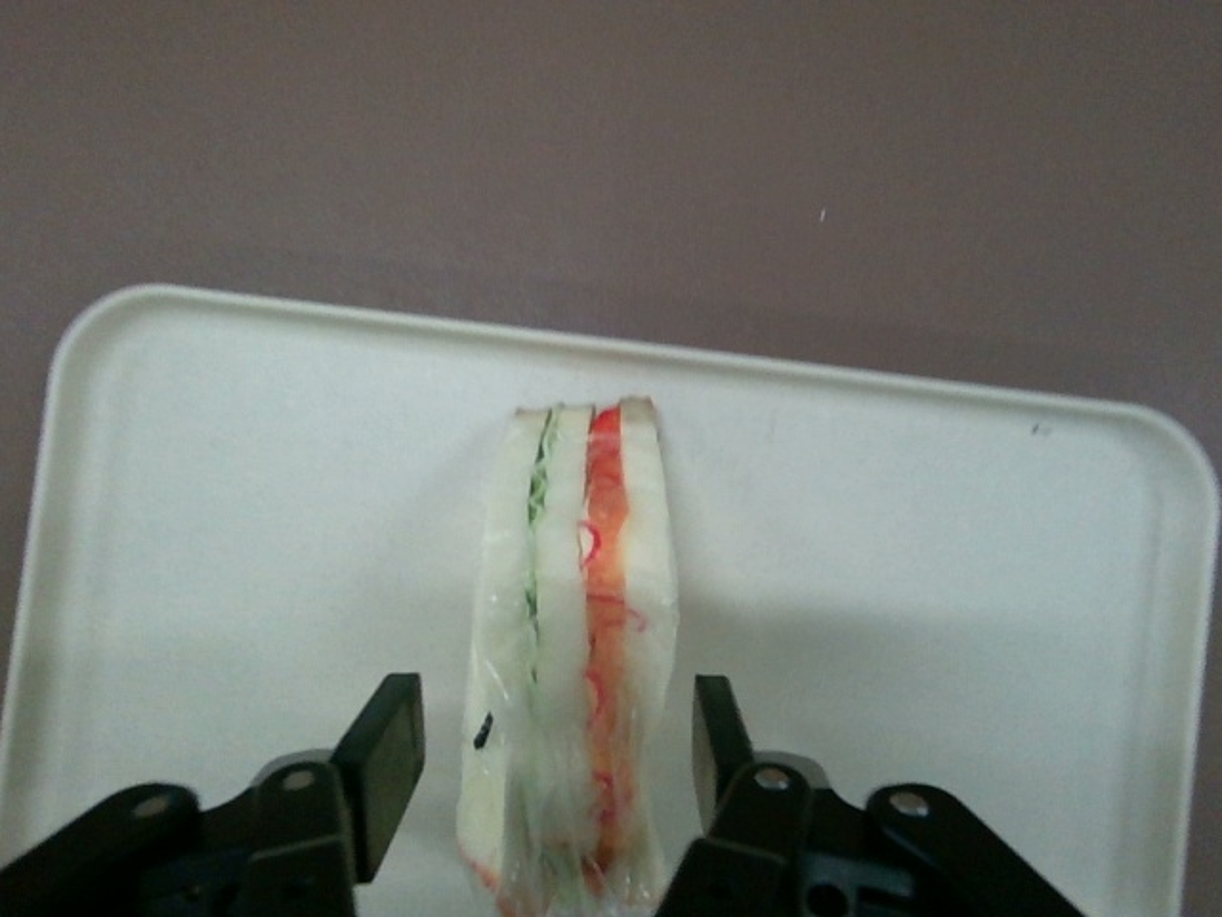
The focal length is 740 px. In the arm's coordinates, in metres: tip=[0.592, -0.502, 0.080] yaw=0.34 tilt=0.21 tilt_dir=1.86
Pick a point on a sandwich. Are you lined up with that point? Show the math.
Sandwich: at (573, 652)
Spot straight below the gripper: (568, 672)
Error right in the image: about 0.002 m
Error up in the image: about 0.005 m
Image right, in the arm's axes = (cos(yaw), sin(yaw)) = (cos(0.34), sin(0.34)) = (0.943, 0.333)
Image up, in the arm's axes = (-sin(yaw), cos(yaw)) = (-0.333, 0.943)
Move = error right * image right + error up * image up = 0.002 * (0.943, 0.333) + 0.005 * (-0.333, 0.943) = (0.000, 0.005) m
Target = tip + move = (0.592, -0.502) + (0.000, 0.005) = (0.592, -0.497) m
Distance to move = sqrt(0.000^2 + 0.005^2) = 0.005 m
Lined up (within 0.02 m)? 0.005 < 0.02, so yes
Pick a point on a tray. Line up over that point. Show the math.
Tray: at (249, 497)
Spot straight below the gripper: (568, 672)
Error right in the image: about -0.107 m
Error up in the image: about 0.048 m
Image right, in the arm's axes = (cos(yaw), sin(yaw)) = (cos(0.34), sin(0.34)) = (0.943, 0.333)
Image up, in the arm's axes = (-sin(yaw), cos(yaw)) = (-0.333, 0.943)
Move = error right * image right + error up * image up = -0.107 * (0.943, 0.333) + 0.048 * (-0.333, 0.943) = (-0.117, 0.010) m
Target = tip + move = (0.592, -0.502) + (-0.117, 0.010) = (0.475, -0.492) m
Distance to move = sqrt((-0.117)^2 + 0.010^2) = 0.117 m
Lined up before the move (within 0.02 m)? 0.117 >= 0.02, so no
